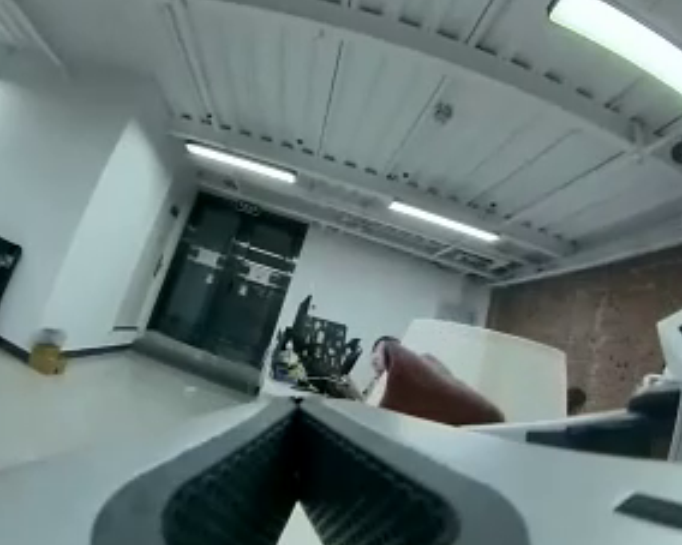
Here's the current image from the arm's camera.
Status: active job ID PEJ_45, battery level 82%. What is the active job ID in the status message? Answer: The active job ID is PEJ_45.
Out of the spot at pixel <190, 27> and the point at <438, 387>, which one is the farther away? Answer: spot at pixel <190, 27>
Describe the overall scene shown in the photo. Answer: This is a tilted view of an indoor room, like an office, with pale walls, a white ribbed ceiling and bright strip lights. Dark glass doors stand at the back, and a reddish-brown object and cluttered items sit beyond a pale surface. A dark, ridged gripper shows at the bottom edge.
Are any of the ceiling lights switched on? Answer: Yes, the ceiling lights are on.
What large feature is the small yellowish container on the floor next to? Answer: The white wall
